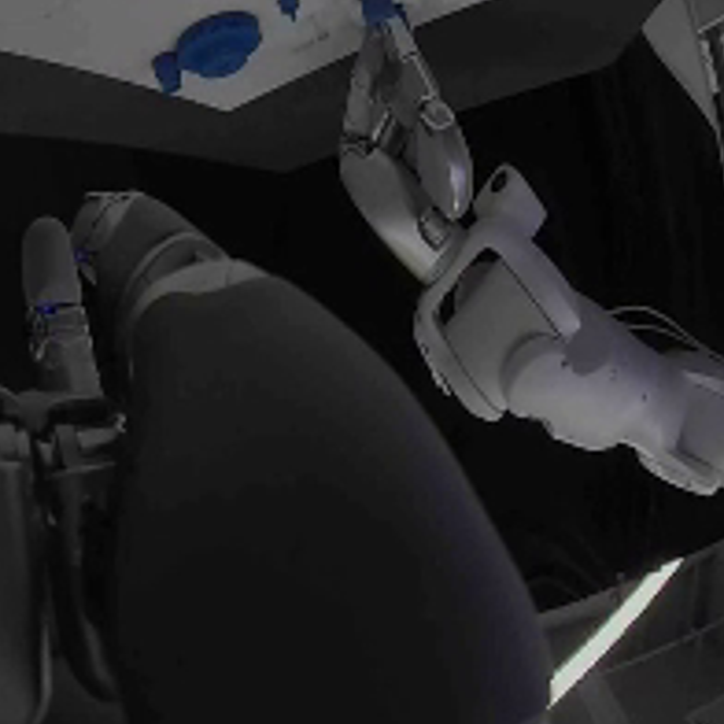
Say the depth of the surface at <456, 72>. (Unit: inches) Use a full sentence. The camera is separated from the surface at <456, 72> by 23.3 in.
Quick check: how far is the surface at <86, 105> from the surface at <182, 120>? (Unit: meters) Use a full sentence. The direct distance between the surface at <86, 105> and the surface at <182, 120> works out to 0.130 m.
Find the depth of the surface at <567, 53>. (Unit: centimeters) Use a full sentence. The surface at <567, 53> has a depth from the camera of 62.5 cm.
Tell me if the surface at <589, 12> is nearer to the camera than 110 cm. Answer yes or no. yes
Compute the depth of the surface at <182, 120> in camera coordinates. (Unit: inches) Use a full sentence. Measured from the camera, the surface at <182, 120> is 18.0 in away.
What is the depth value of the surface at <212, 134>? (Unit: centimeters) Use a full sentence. The surface at <212, 134> appears at a camera distance of 53.8 cm.
